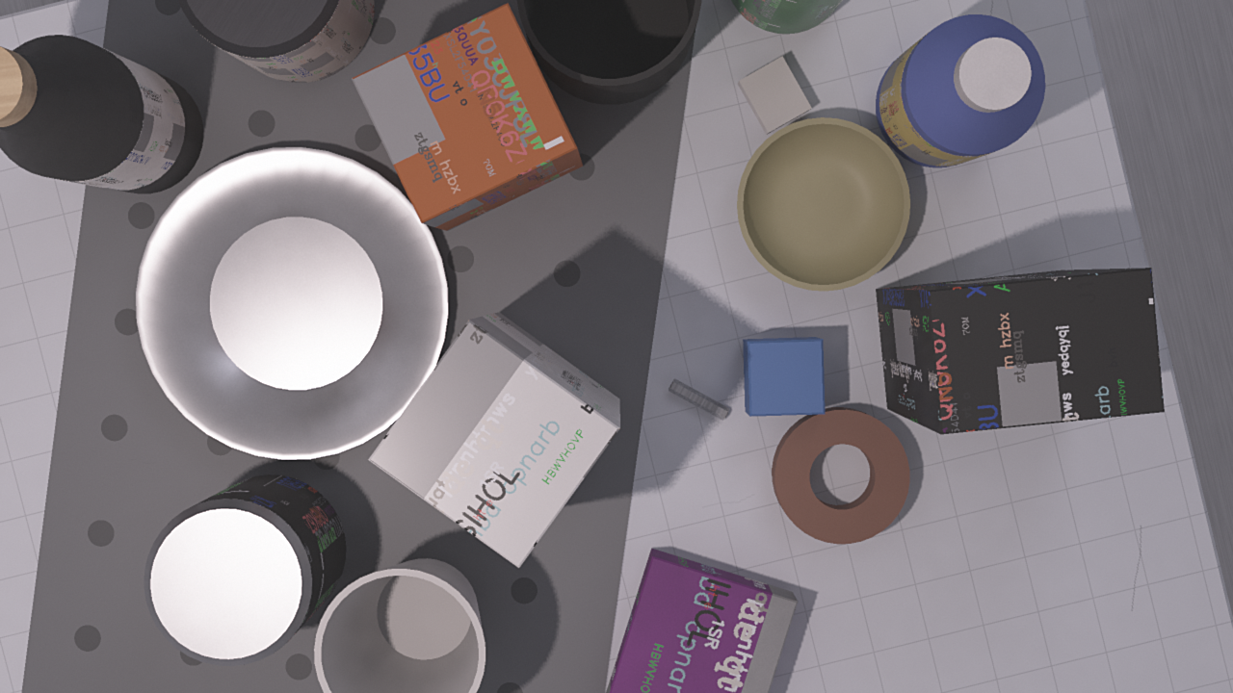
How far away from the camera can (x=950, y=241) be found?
0.915m

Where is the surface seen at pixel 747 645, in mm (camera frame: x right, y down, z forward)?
(63, 144, 891)

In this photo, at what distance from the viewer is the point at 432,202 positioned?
0.790m

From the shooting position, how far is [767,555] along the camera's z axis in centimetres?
92.0

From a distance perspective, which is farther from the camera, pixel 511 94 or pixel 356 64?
pixel 356 64

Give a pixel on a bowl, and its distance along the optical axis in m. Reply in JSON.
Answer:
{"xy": [824, 204], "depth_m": 0.910}

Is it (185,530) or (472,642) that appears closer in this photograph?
(185,530)

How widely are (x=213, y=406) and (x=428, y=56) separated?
0.225m

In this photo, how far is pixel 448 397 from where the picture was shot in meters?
0.731

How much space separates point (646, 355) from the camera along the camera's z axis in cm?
91.6

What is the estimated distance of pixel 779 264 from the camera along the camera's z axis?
90.0cm

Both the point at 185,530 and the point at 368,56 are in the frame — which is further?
the point at 368,56

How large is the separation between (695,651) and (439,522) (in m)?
0.142

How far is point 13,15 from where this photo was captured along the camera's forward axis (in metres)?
0.912

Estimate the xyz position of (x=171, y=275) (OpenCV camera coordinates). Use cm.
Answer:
(-21.7, -3.4, 90.3)

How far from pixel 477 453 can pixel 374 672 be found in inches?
7.49

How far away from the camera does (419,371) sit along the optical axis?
901 millimetres

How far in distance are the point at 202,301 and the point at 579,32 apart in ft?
0.745
